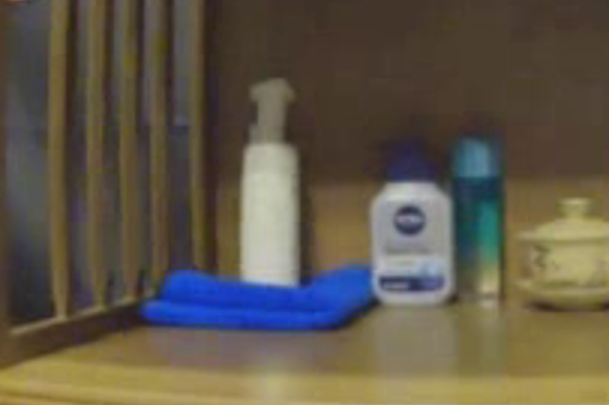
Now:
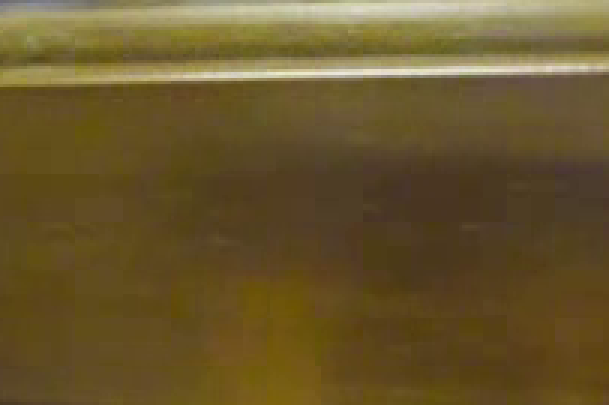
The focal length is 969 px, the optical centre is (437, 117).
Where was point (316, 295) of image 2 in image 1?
out of view
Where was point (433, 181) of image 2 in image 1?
out of view
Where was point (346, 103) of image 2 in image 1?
out of view
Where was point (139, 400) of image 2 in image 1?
out of view
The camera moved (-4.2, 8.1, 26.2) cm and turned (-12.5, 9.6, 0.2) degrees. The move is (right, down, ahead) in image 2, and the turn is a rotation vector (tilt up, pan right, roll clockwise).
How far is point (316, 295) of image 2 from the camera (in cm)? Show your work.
Same point in image 1: out of view, so can't triangulate
Estimated depth ≈ 16.3 cm
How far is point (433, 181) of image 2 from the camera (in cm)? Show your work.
Same point in image 1: out of view, so can't triangulate
Estimated depth ≈ 16.1 cm
